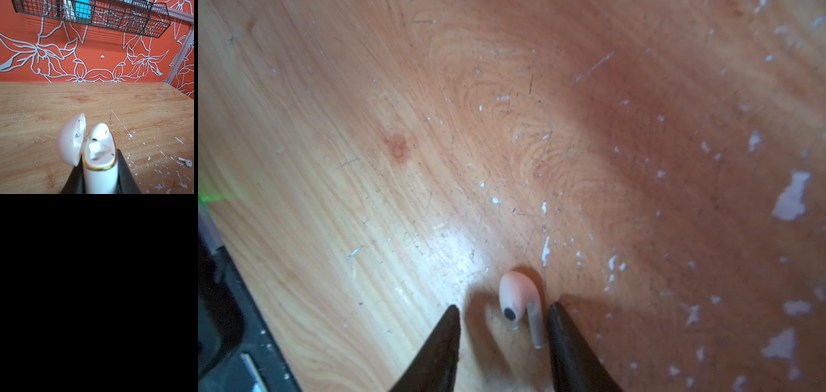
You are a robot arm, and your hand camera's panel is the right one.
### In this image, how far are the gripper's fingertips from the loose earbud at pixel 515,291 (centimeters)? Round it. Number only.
1

